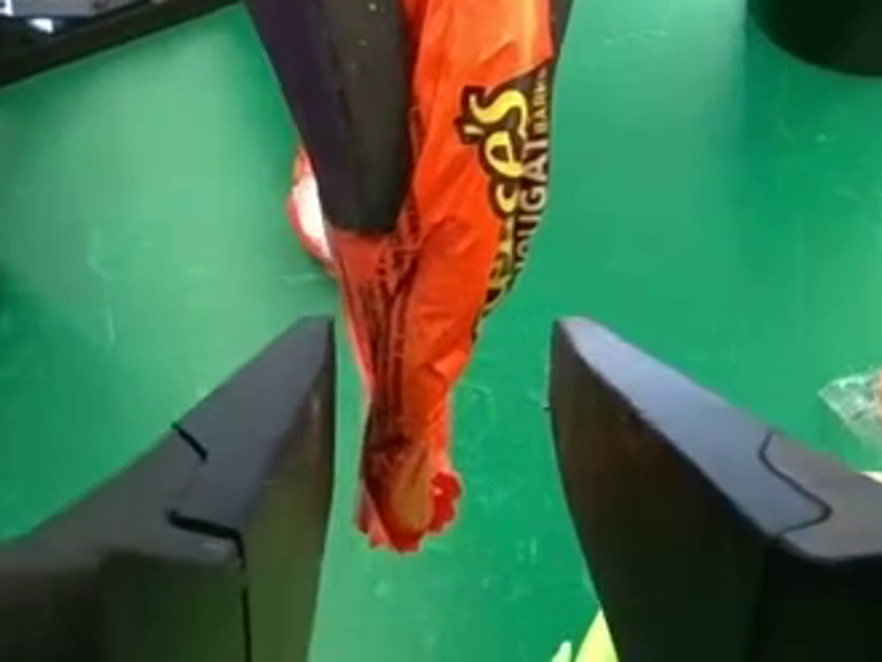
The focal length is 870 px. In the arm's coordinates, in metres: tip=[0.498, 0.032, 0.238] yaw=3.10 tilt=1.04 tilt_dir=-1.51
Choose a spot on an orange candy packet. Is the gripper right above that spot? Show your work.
Orange candy packet: at (441, 146)
Spot straight below the gripper: (464, 368)
Gap right in the picture: about 0.002 m
Gap up in the picture: about 0.006 m
Picture right, in the arm's axes = (cos(yaw), sin(yaw)) = (cos(3.10), sin(3.10)) = (-0.999, 0.042)
Picture up, in the arm's axes = (-sin(yaw), cos(yaw)) = (-0.042, -0.999)
Move = gap right * picture right + gap up * picture up = 0.002 * (-0.999, 0.042) + 0.006 * (-0.042, -0.999) = (-0.002, -0.006) m
Target = tip + move = (0.498, 0.032) + (-0.002, -0.006) = (0.496, 0.026) m
Length of the move = sqrt((-0.002)^2 + (-0.006)^2) = 0.006 m
Lined up (within 0.02 m)? 0.006 < 0.02, so yes
